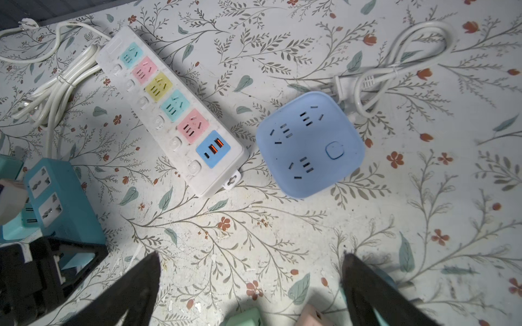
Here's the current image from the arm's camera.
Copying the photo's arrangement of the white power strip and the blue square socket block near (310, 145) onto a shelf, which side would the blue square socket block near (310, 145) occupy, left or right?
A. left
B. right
B
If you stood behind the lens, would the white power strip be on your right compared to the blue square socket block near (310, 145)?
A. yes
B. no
B
